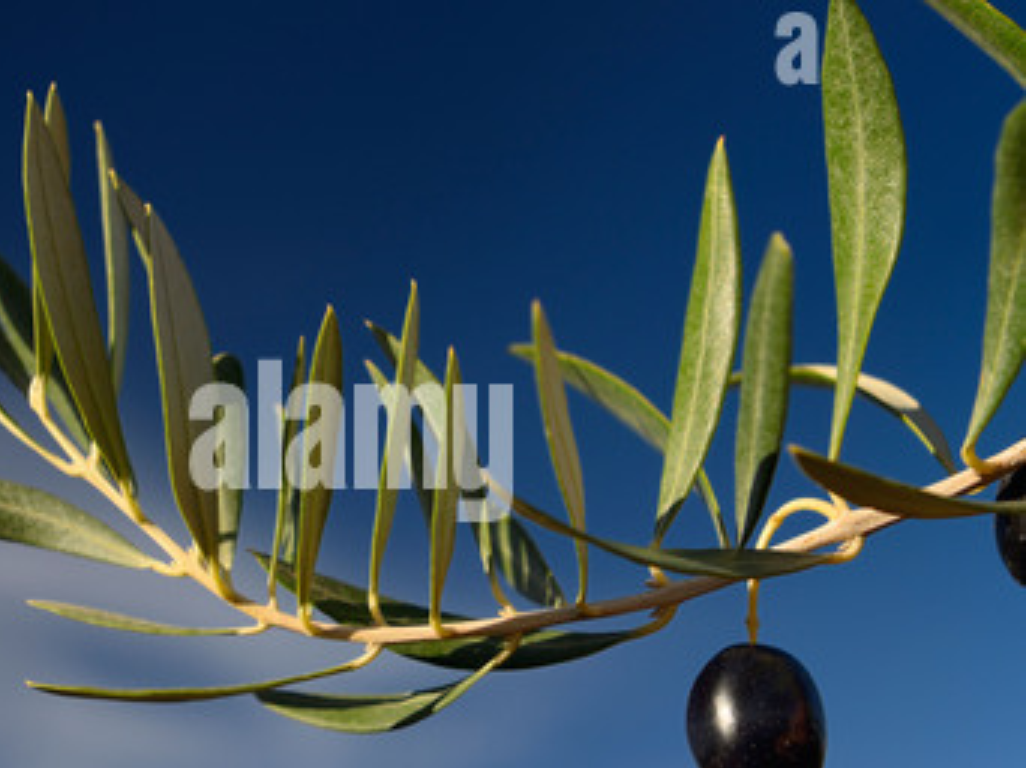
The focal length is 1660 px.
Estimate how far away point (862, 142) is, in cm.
18.0
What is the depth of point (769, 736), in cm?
20.7
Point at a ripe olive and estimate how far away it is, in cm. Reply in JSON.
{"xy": [757, 727], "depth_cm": 20.8}
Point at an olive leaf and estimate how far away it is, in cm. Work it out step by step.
Location: (703, 343)
Opposite edges: (658, 541), (724, 142)
Apparent size = sqrt((724 - 658)^2 + (541 - 142)^2) = 404 px
Physical size ≈ 4.7 cm
Distance from the camera = focal length * physical size / apparent size = 1660 * 4.7 / 404 = 19.3 cm
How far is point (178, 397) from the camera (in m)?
0.191
